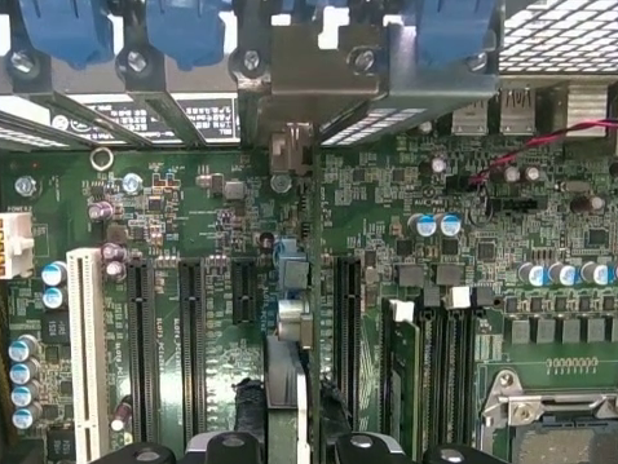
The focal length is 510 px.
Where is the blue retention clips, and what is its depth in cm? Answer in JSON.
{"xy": [181, 13], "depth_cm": 7.7}
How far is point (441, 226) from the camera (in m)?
0.20
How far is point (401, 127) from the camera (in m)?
0.14
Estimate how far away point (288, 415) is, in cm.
13.2
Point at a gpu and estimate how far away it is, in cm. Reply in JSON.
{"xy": [286, 419], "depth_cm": 13.2}
